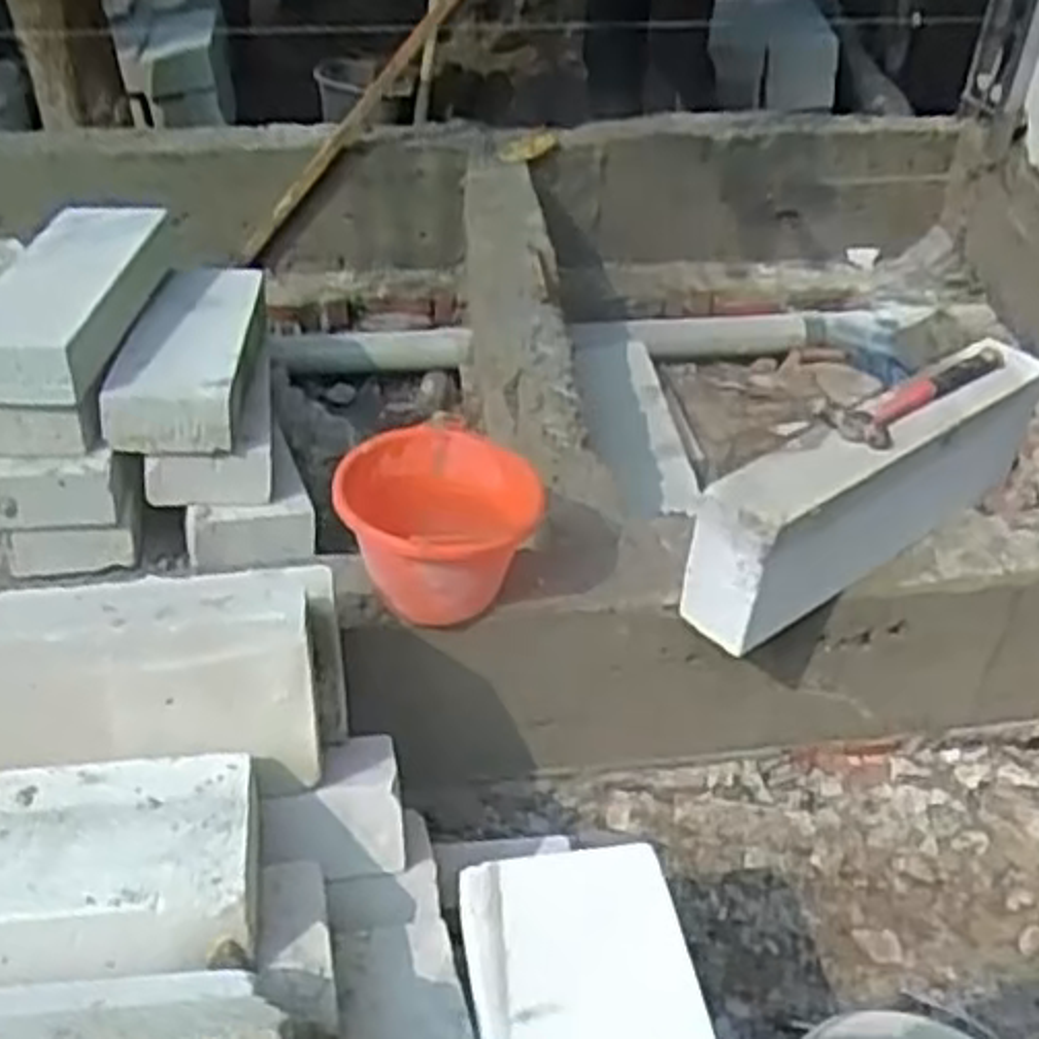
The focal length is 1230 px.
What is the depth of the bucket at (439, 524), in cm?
149.1
